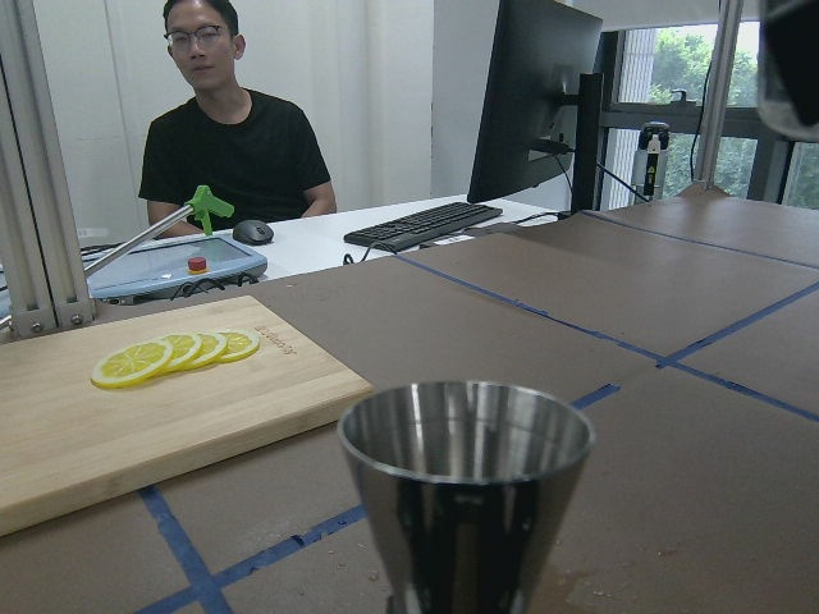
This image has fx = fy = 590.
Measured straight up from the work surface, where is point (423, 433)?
14.8 cm
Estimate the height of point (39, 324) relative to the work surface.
1.5 cm
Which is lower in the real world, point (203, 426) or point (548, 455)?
point (203, 426)
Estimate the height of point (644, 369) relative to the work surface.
0.0 cm
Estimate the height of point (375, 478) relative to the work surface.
16.2 cm
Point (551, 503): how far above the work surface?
15.6 cm
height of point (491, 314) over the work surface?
0.0 cm
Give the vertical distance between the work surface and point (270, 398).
1.7 cm
